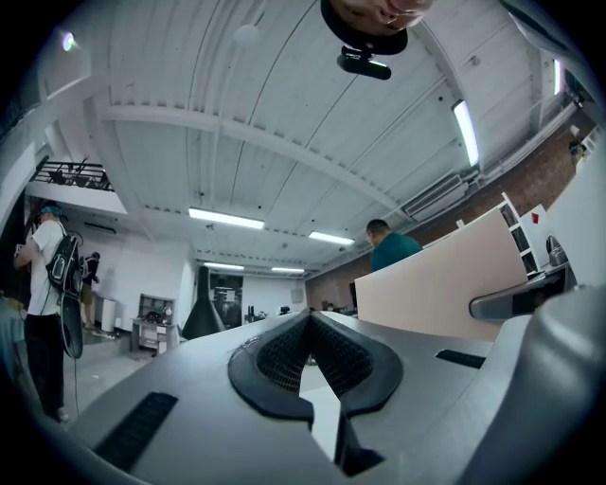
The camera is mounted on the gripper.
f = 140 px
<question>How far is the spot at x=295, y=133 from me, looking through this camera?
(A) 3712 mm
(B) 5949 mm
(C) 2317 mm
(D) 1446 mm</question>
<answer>D</answer>
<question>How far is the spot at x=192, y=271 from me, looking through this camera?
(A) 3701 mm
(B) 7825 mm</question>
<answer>A</answer>
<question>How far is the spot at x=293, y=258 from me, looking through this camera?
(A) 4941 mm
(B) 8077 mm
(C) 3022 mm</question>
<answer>A</answer>
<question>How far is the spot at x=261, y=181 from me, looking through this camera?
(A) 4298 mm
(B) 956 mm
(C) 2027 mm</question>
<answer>C</answer>
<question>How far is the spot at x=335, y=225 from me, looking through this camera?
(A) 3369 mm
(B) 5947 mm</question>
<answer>A</answer>
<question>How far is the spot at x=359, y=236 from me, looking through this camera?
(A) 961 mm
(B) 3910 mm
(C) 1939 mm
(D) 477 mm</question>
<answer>B</answer>
